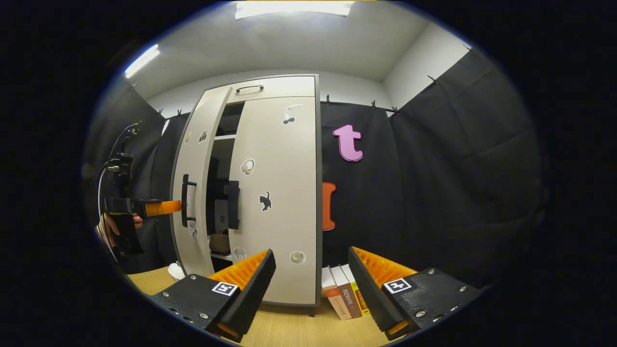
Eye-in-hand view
1. From the camera's point of view, which is nearer: the spot at pixel (374,208) or the pale shoe cabinet seen at (280,203)? Format: JSON
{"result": "pale shoe cabinet seen at (280,203)"}
2. What is the Euclidean distance between the pale shoe cabinet seen at (280,203) and the spot at pixel (239,253)? Use cm. Format: JSON
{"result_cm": 18.4}
3. distance from camera to the spot at pixel (311,280)? Use cm. Format: JSON
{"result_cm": 29.0}
